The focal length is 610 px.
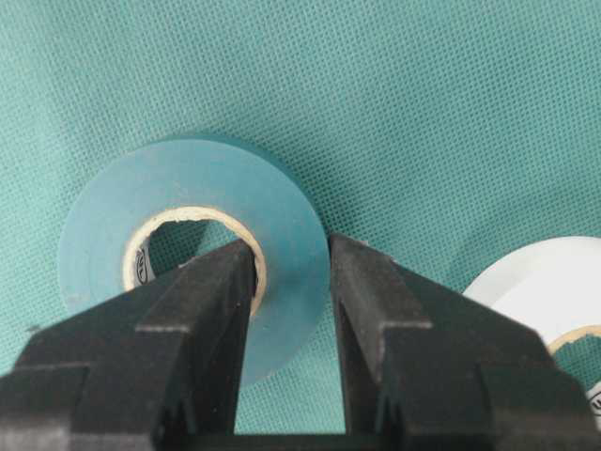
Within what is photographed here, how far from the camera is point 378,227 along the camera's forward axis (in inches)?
6.98

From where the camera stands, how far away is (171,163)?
0.143 metres

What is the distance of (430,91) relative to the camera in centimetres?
16.8

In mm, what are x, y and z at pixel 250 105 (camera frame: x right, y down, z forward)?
(-13, -36, 169)

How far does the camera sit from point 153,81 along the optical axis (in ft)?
0.548

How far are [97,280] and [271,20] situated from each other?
82 mm

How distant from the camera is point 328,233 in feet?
0.582

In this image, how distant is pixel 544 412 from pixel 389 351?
0.072 ft

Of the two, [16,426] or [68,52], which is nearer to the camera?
[16,426]

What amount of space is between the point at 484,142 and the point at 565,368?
74 mm

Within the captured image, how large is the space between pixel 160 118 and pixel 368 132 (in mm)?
58

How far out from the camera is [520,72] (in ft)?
0.546

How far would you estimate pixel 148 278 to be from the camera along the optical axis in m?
0.166

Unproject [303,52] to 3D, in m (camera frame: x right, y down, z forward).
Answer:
(0.002, -0.050, 0.166)

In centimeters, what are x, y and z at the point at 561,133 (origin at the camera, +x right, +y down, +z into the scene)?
(7.4, -2.8, 17.1)

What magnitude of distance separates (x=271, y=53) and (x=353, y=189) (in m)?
0.044

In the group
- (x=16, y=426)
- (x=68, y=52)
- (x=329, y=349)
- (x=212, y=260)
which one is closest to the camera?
(x=16, y=426)

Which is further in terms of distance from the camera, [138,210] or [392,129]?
[392,129]

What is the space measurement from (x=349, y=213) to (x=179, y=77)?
61mm

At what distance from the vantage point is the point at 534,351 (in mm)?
82

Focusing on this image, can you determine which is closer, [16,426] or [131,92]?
[16,426]

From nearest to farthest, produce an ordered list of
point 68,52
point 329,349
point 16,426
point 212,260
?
1. point 16,426
2. point 212,260
3. point 68,52
4. point 329,349

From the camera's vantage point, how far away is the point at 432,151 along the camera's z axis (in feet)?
0.562
